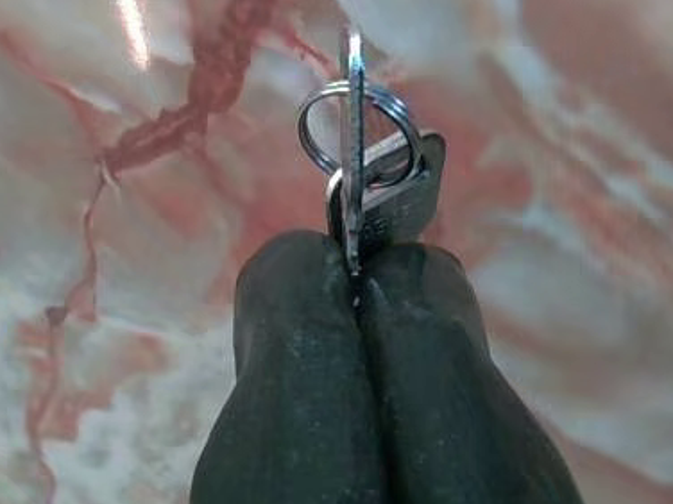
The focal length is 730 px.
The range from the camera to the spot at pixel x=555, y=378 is 207 millimetres.
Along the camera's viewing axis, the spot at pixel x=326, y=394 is 66 millimetres out.
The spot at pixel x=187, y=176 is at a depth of 215 millimetres.
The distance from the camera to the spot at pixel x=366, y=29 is 172 millimetres.
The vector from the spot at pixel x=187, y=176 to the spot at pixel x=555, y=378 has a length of 121 millimetres.
